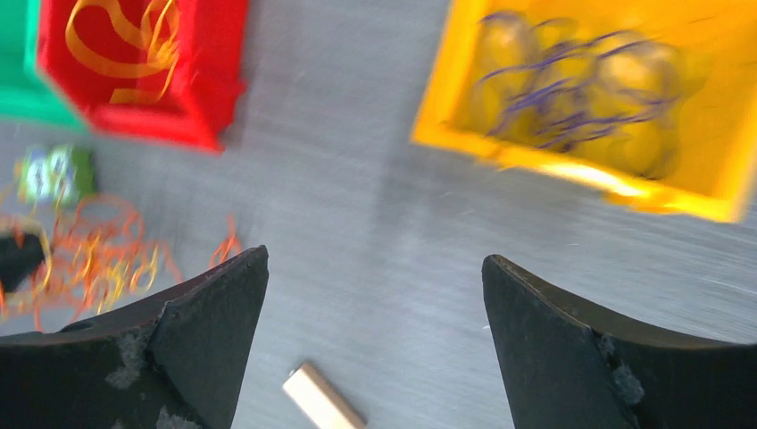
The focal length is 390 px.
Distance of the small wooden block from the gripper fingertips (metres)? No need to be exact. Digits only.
0.22
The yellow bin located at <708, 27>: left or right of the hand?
right
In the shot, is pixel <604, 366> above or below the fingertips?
below
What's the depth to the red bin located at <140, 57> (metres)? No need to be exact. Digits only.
0.34
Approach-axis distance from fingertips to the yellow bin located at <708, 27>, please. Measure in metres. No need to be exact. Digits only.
0.14
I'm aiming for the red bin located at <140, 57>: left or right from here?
left
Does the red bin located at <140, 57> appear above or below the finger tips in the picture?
above
